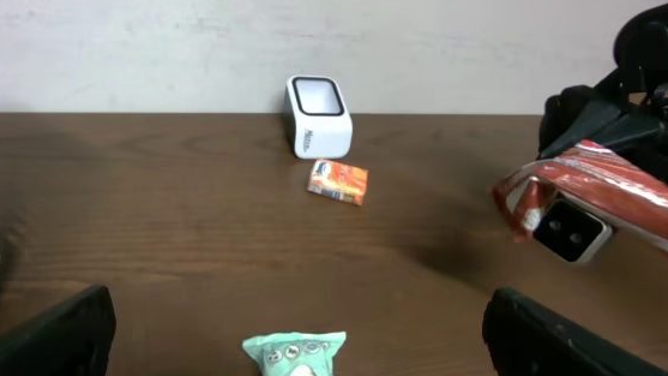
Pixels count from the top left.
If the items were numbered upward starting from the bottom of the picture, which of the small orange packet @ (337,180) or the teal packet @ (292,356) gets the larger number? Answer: the small orange packet
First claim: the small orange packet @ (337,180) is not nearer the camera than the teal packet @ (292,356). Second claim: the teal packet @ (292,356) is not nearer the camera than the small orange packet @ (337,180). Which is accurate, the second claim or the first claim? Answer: the first claim
